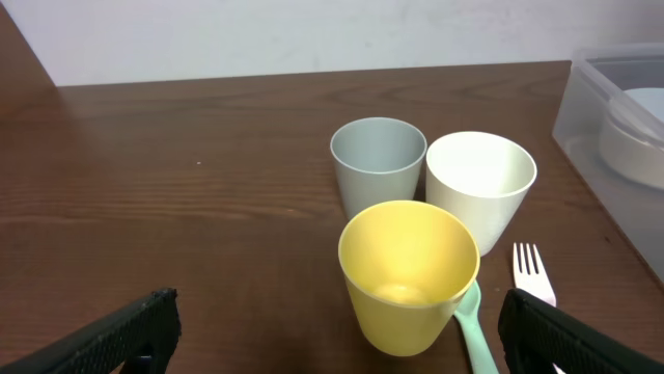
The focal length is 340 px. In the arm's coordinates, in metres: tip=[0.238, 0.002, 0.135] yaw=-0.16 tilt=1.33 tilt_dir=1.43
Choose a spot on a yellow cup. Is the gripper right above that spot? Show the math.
Yellow cup: at (409, 254)
Where the gripper would land: below the picture
Offset right in the picture ≈ 0.048 m
Offset up in the picture ≈ 0.101 m
Picture right, in the arm's axes = (cos(yaw), sin(yaw)) = (cos(-0.16), sin(-0.16)) = (0.987, -0.159)
Picture up, in the arm's axes = (-sin(yaw), cos(yaw)) = (0.159, 0.987)
Move = offset right × picture right + offset up × picture up = 0.048 × (0.987, -0.159) + 0.101 × (0.159, 0.987) = (0.063, 0.092) m
Target = tip + move = (0.238, 0.002) + (0.063, 0.092) = (0.301, 0.094) m
Distance to move = √(0.063² + 0.092²) = 0.112 m
Lined up (within 0.02 m)? 0.112 ≥ 0.02, so no
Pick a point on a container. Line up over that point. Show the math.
Container: at (609, 121)
Where the gripper would land: below the picture
Offset right in the picture ≈ 0.240 m
Offset up in the picture ≈ 0.214 m
Picture right, in the arm's axes = (cos(yaw), sin(yaw)) = (cos(-0.16), sin(-0.16)) = (0.987, -0.159)
Picture up, in the arm's axes = (-sin(yaw), cos(yaw)) = (0.159, 0.987)
Move = offset right × picture right + offset up × picture up = 0.240 × (0.987, -0.159) + 0.214 × (0.159, 0.987) = (0.271, 0.173) m
Target = tip + move = (0.238, 0.002) + (0.271, 0.173) = (0.509, 0.175) m
Distance to move = √(0.271² + 0.173²) = 0.322 m
Lined up to begin with (within 0.02 m)? 0.322 ≥ 0.02, so no
